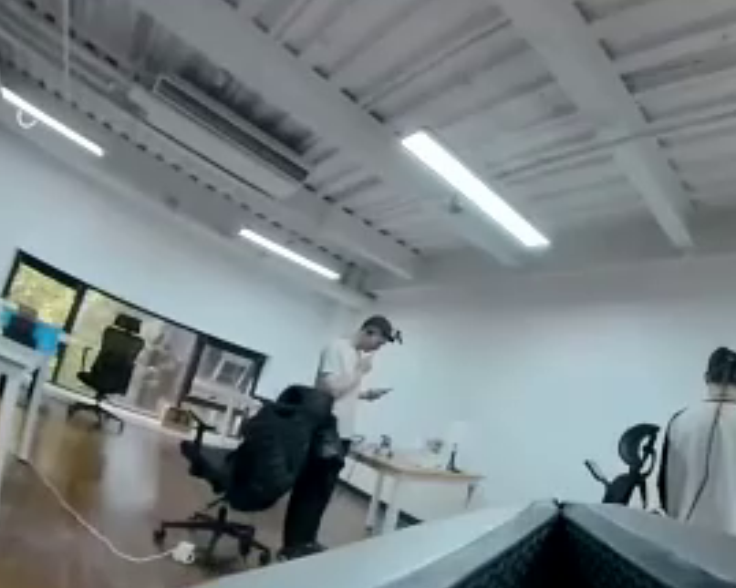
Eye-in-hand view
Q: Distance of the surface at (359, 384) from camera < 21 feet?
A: Yes.
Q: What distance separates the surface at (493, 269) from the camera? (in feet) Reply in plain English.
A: About 13.3 feet.
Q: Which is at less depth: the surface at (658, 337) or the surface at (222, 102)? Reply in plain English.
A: It's the surface at (658, 337).
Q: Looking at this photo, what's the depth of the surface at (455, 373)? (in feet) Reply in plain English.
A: Close to 13.1 feet.
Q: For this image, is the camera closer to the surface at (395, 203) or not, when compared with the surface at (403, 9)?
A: No.
